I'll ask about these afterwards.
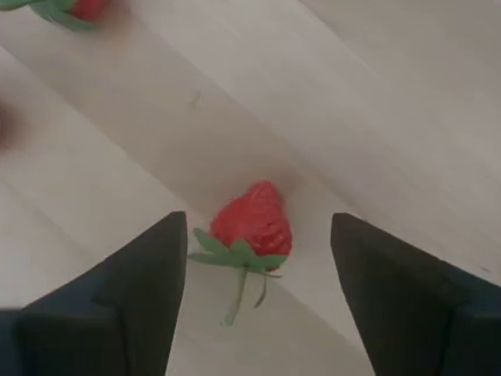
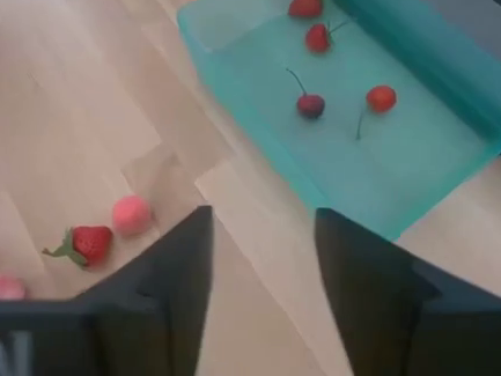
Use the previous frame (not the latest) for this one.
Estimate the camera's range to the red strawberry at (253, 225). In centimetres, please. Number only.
13.7

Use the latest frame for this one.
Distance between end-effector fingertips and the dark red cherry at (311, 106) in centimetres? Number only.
25.5

